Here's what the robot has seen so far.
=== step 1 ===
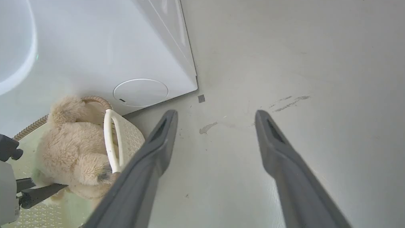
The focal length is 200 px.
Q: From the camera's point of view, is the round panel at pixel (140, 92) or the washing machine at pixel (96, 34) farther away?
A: the round panel
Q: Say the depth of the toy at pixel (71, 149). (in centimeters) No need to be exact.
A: around 32 cm
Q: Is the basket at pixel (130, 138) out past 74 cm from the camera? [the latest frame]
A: nope
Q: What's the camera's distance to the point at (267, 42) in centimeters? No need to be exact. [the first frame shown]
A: around 49 cm
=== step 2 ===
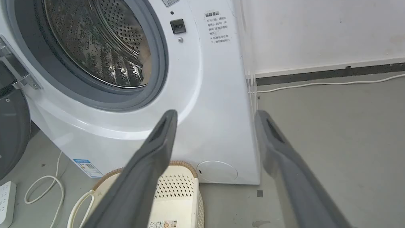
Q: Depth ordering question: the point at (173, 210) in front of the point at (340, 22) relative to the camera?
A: yep
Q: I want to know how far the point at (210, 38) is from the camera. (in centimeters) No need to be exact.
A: around 30 cm
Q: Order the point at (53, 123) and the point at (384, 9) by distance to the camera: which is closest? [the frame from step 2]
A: the point at (53, 123)
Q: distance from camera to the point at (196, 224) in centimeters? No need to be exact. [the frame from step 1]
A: around 39 cm
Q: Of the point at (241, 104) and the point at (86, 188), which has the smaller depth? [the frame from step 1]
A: the point at (86, 188)
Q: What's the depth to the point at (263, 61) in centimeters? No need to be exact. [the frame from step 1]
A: around 48 cm
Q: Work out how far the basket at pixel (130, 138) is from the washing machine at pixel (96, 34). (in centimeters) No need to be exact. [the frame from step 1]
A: around 19 cm
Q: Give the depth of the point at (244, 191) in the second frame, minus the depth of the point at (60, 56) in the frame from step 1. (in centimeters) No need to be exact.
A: 28 cm
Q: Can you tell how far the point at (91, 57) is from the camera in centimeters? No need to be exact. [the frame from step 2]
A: around 54 cm
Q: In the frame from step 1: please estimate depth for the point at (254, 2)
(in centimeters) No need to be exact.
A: around 55 cm
